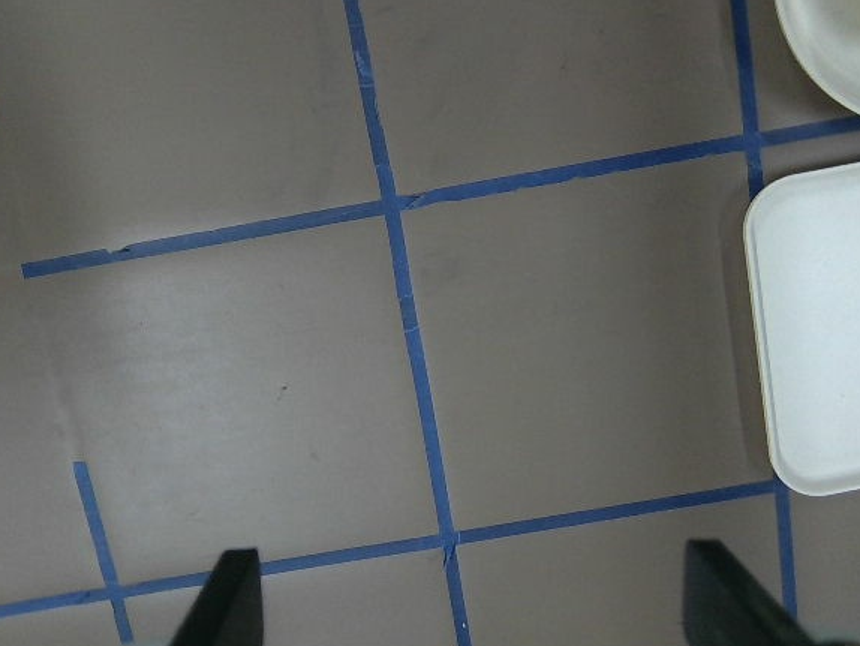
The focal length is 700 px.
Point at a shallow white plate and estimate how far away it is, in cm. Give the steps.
Pixel: (818, 230)
Endpoints: (818, 171), (818, 493)
Apparent size = 493 − 171 = 322 px
Real size ≈ 22.1 cm
Depth = focal length × real size / apparent size = 700 × 22.1 / 322 = 48.0 cm
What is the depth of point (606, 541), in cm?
49.7
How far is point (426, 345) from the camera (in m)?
0.472
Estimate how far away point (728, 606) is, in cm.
12.4
